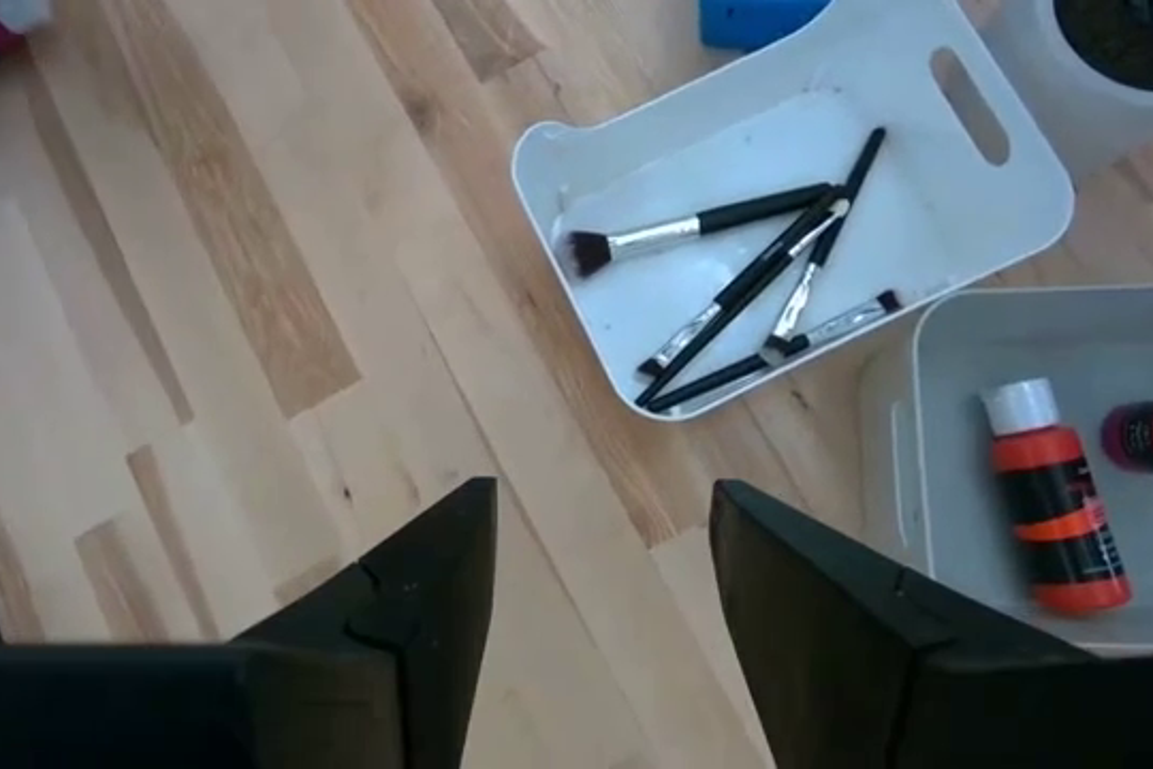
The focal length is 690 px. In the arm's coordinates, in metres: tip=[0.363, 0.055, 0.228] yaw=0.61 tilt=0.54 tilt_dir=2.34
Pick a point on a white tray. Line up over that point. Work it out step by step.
White tray: at (756, 131)
Going straight down, the gripper lands at: (610, 510)
Error right in the image ≈ 0.078 m
Error up in the image ≈ 0.194 m
Image right, in the arm's axes = (cos(yaw), sin(yaw)) = (cos(0.61), sin(0.61)) = (0.820, 0.573)
Image up, in the arm's axes = (-sin(yaw), cos(yaw)) = (-0.573, 0.820)
Move = error right × image right + error up × image up = 0.078 × (0.820, 0.573) + 0.194 × (-0.573, 0.820) = (-0.047, 0.204) m
Target = tip + move = (0.363, 0.055) + (-0.047, 0.204) = (0.316, 0.259) m
Distance to move = √((-0.047)² + 0.204²) = 0.209 m
Lined up before moving (within 0.02 m)? 0.209 ≥ 0.02, so no
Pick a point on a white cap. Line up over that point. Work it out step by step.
White cap: at (1021, 404)
Going straight down, the gripper lands at: (610, 510)
Error right in the image ≈ 0.182 m
Error up in the image ≈ 0.046 m
Image right, in the arm's axes = (cos(yaw), sin(yaw)) = (cos(0.61), sin(0.61)) = (0.820, 0.573)
Image up, in the arm's axes = (-sin(yaw), cos(yaw)) = (-0.573, 0.820)
Move = error right × image right + error up × image up = 0.182 × (0.820, 0.573) + 0.046 × (-0.573, 0.820) = (0.123, 0.142) m
Target = tip + move = (0.363, 0.055) + (0.123, 0.142) = (0.486, 0.197) m
Distance to move = √(0.123² + 0.142²) = 0.188 m
Lined up before moving (within 0.02 m)? 0.188 ≥ 0.02, so no
